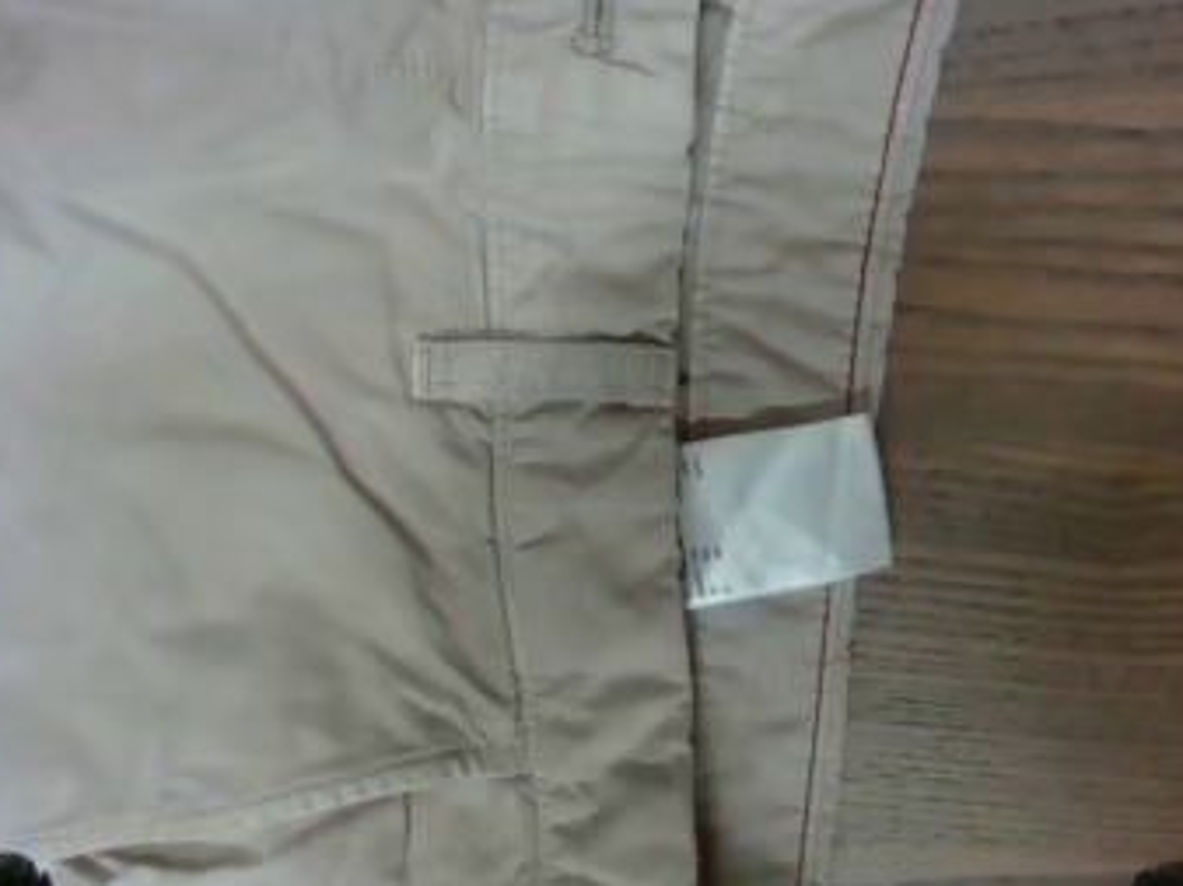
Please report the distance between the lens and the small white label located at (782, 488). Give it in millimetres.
~243 mm.
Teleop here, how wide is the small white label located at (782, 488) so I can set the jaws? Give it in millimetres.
~42 mm.
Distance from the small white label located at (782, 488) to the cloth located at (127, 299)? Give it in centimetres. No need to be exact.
~16 cm.
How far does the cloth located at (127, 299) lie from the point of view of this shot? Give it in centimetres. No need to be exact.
~26 cm.
